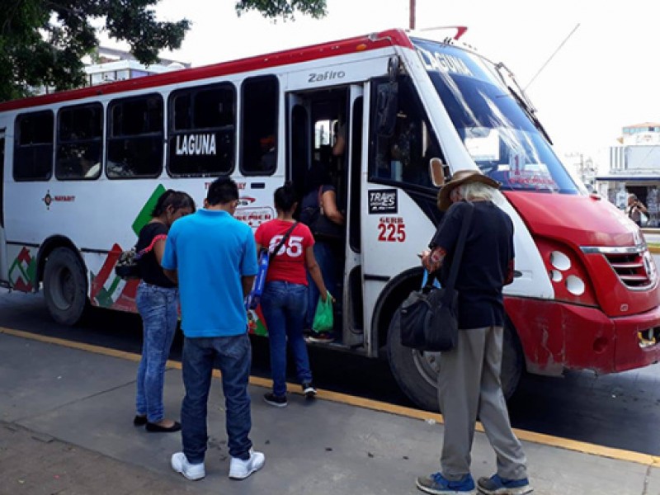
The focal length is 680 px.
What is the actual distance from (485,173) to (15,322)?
22.8ft

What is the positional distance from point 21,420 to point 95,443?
2.73 ft

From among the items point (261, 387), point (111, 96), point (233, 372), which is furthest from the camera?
point (111, 96)

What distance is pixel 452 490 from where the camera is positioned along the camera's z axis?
12.5 feet

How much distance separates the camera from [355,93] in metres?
5.72

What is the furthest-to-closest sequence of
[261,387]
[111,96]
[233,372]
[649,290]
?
1. [111,96]
2. [261,387]
3. [649,290]
4. [233,372]

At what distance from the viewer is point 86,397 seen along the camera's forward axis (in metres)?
5.63

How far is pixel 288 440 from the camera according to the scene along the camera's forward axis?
4688mm

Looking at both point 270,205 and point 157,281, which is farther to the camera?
point 270,205

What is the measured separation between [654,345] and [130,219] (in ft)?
17.7

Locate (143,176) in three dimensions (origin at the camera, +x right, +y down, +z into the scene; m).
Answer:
(-2.07, -0.78, 7.57)

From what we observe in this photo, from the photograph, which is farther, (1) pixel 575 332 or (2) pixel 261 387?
(2) pixel 261 387

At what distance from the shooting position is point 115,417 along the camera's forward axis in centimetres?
515

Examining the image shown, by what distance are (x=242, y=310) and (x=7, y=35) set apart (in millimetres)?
6664

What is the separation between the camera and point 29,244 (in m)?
8.90

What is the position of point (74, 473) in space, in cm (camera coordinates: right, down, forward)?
(-154, 137, 413)

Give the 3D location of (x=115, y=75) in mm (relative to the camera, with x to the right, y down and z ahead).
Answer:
(-10594, -8479, 33688)

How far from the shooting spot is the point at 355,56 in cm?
568

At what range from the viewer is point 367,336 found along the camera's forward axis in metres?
5.68

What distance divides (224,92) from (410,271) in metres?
2.82

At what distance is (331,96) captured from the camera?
636cm

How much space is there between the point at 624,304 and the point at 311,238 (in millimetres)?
2292

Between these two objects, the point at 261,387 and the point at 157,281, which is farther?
the point at 261,387
